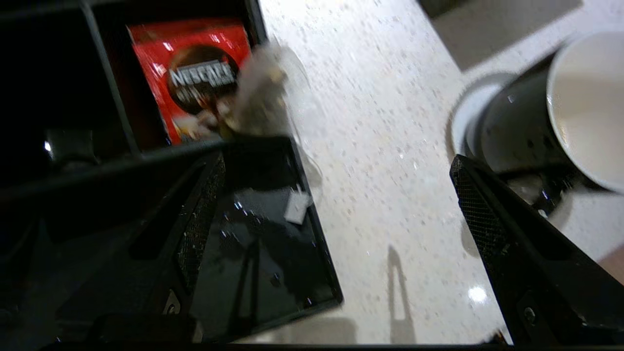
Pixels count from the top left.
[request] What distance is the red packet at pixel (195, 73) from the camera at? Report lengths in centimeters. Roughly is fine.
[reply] about 19 cm
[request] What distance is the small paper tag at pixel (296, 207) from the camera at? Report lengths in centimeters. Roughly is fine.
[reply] about 22 cm
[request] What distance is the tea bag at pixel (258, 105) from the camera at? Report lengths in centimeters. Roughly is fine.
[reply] about 16 cm
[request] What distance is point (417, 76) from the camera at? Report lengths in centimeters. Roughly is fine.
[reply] about 26 cm
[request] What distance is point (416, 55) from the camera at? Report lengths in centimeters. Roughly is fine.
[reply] about 26 cm
